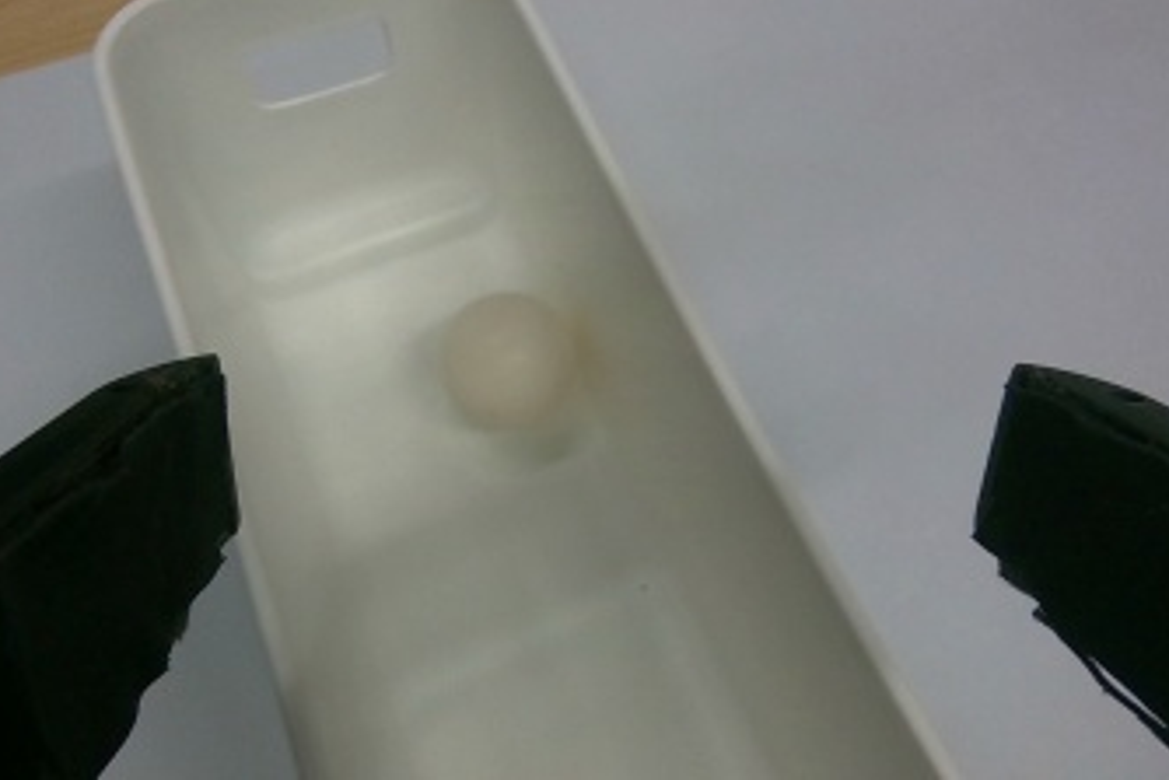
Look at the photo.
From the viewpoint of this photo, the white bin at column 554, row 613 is 218 millimeters away.
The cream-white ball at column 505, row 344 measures 41 millimeters across.
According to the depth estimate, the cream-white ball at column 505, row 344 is 245 millimeters from the camera.
